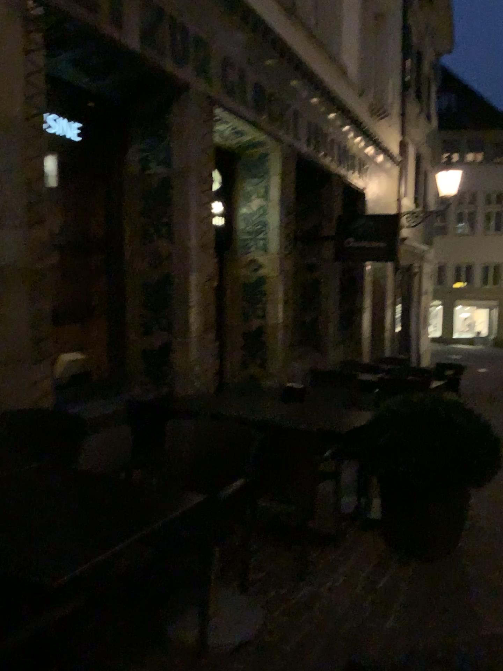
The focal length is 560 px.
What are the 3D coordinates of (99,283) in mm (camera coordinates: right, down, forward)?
(-1219, -364, 4516)

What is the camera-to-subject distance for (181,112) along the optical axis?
4.15m

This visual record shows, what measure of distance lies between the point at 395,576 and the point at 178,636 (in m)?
1.28

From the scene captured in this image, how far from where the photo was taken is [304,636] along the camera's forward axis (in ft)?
7.66

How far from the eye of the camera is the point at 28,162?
2820mm

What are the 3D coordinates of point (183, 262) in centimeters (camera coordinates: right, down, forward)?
(-50, -50, 420)

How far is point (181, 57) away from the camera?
4.16 meters

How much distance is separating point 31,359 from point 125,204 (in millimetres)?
1746

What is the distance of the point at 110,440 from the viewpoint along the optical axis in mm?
3883

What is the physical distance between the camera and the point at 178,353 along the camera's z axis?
14.0ft

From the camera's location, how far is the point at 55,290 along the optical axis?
4.46 meters

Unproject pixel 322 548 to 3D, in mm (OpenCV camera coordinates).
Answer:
(410, 1253, 3189)

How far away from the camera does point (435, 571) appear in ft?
9.82

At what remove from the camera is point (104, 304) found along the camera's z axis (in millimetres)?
4512

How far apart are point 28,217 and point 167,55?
6.03 feet
